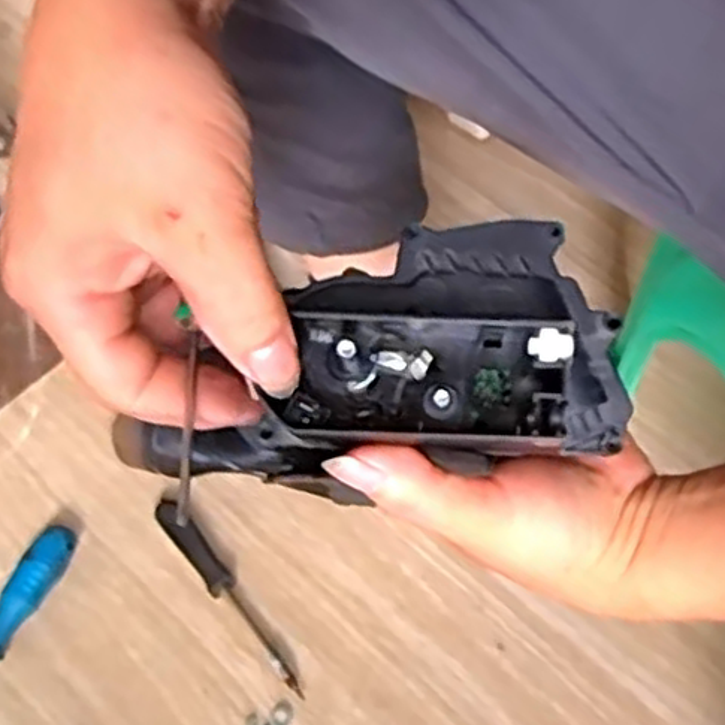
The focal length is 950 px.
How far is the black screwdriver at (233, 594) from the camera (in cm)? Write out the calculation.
Edges: (160, 498), (301, 696)
True size parallel to the image plane ≈ 16.4 cm
Size in the image = sqrt((301 - 160)^2 + (696 - 498)^2) = 243 px
Distance from the camera = focal length * true size / size in the image = 950 * 16.4 / 243 = 64.1 cm
